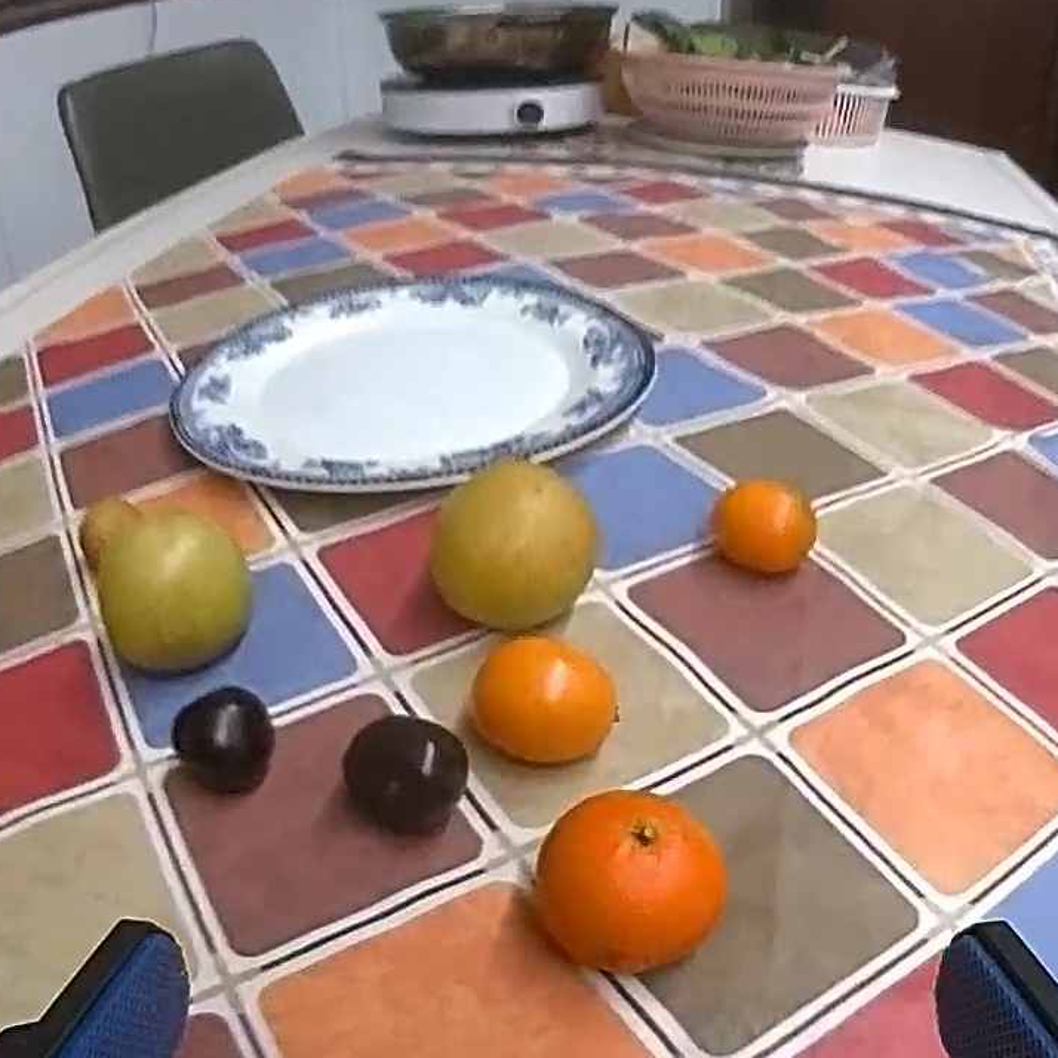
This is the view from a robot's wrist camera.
> Looking at this image, is the small orange seen at <765, 526> too wide for a gripper whose fingers open to 0.07 m? Answer in JSON.
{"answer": false}
> In image coordinates, is the blue-rimmed white plate seen at <239, 408> located right or left of the small orange seen at <765, 526>? Answer in JSON.
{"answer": "left"}
